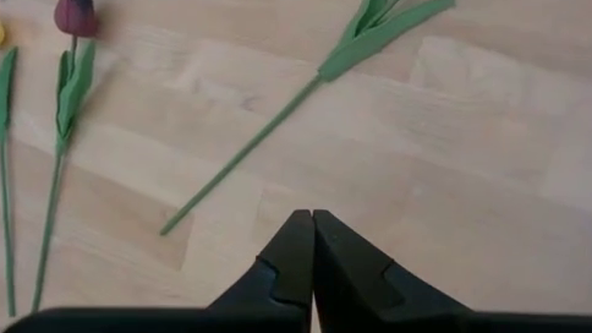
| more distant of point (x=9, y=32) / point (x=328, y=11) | point (x=9, y=32) |
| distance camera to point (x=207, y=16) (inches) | 13 |
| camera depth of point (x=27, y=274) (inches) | 15 |
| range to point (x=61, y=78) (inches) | 14 |
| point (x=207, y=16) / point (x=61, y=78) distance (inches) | 6 |
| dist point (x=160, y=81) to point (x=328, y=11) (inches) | 6 |
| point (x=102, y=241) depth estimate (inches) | 14 |
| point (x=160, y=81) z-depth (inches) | 13 |
